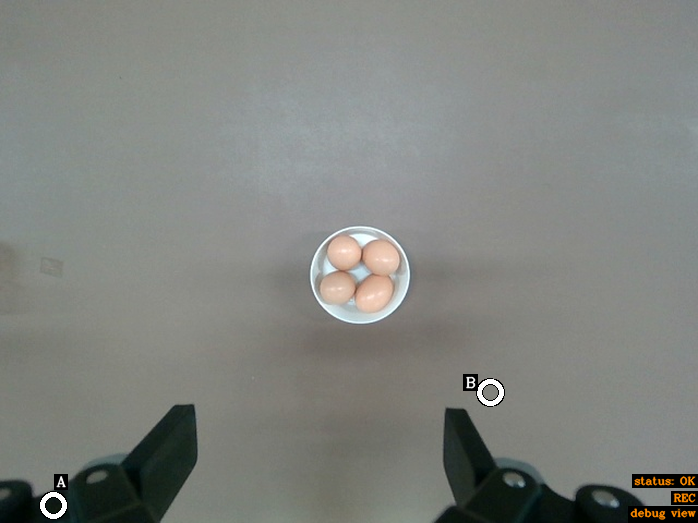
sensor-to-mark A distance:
10 cm.
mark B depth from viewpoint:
58 cm.
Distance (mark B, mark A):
56 cm.
